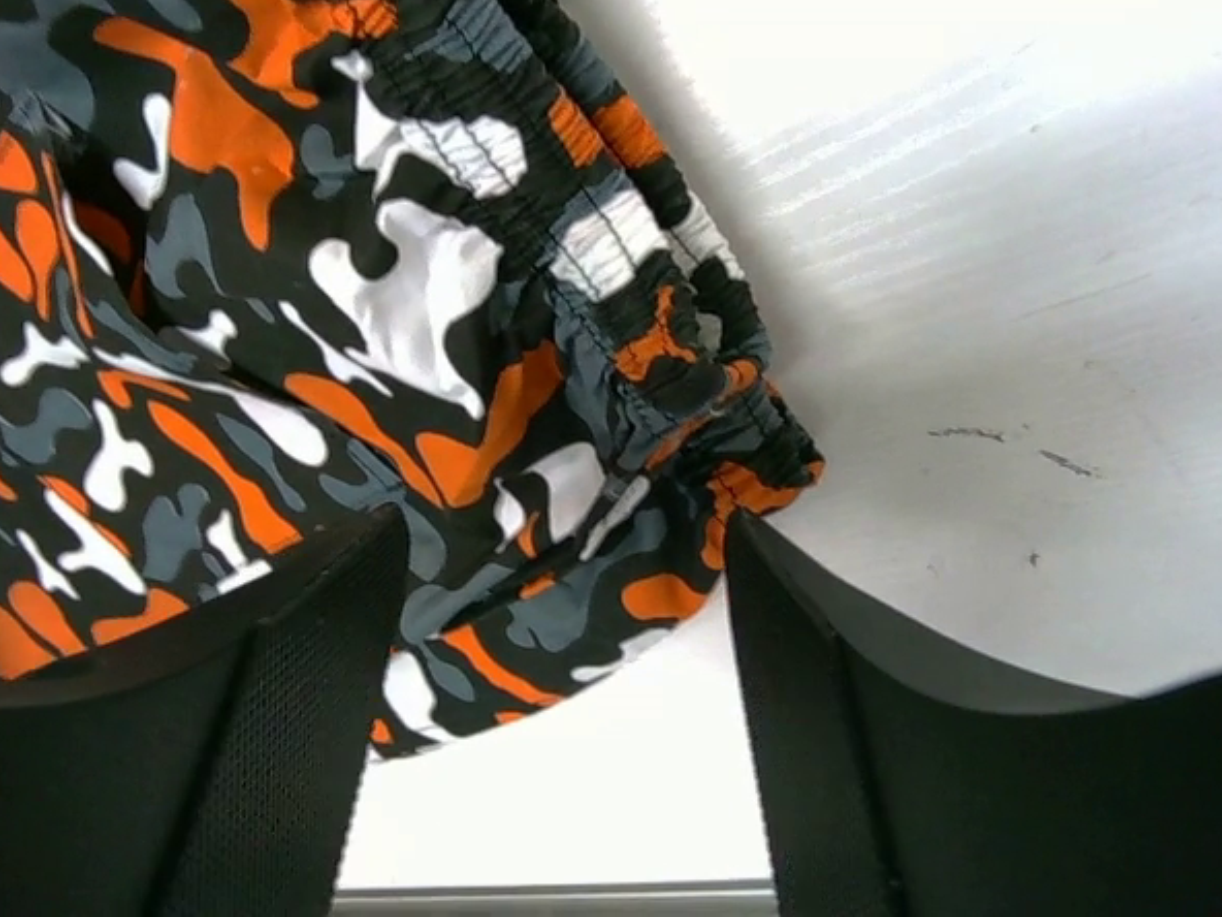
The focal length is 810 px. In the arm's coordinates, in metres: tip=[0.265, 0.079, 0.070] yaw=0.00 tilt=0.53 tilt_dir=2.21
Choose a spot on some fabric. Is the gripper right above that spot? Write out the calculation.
Fabric: at (318, 236)
Where the gripper would land: (610, 456)
Error right in the picture ≈ -0.053 m
Error up in the picture ≈ 0.046 m
Picture right, in the arm's axes = (cos(yaw), sin(yaw)) = (cos(0.00), sin(0.00)) = (1.000, 0.000)
Picture up, in the arm's axes = (-sin(yaw), cos(yaw)) = (0.000, 1.000)
Move = error right * picture right + error up * picture up = -0.053 * (1.000, 0.000) + 0.046 * (0.000, 1.000) = (-0.053, 0.046) m
Goal = tip + move = (0.265, 0.079) + (-0.053, 0.046) = (0.212, 0.125) m
Length of the move = sqrt((-0.053)^2 + 0.046^2) = 0.070 m
Lined up (within 0.02 m)? 0.070 >= 0.02, so no
